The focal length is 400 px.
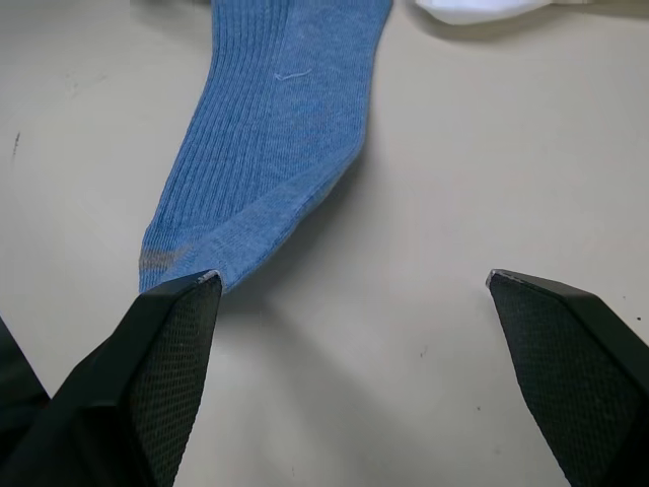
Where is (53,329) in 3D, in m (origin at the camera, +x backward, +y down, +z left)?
(-0.144, 0.032, 0.099)

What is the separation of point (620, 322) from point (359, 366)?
0.076m

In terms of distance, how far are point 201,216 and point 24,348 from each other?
0.078 m

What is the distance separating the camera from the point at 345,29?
19.4 cm

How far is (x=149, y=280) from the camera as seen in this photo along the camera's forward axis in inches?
5.49

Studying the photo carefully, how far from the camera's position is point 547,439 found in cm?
7.7

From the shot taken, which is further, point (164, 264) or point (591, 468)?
point (164, 264)

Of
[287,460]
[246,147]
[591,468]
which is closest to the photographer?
[591,468]

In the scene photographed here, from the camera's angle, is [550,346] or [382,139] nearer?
[550,346]

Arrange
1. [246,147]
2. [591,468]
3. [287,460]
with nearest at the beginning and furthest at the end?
[591,468], [287,460], [246,147]

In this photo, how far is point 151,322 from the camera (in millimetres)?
68

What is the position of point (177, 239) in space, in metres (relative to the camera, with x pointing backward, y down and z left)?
(-0.147, -0.001, 0.054)

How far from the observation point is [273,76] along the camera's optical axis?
184 mm

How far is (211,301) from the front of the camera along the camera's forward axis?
0.095m

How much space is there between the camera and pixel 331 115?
0.169 metres

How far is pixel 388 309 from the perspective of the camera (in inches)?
5.26

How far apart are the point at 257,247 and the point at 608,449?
99 millimetres

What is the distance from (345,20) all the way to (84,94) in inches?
5.35

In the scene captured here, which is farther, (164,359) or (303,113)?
(303,113)

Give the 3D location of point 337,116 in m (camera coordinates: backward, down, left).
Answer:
(-0.168, -0.053, -0.005)

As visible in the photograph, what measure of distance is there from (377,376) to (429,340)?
0.020 metres

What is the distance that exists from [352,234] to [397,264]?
0.066 feet

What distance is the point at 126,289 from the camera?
0.149m
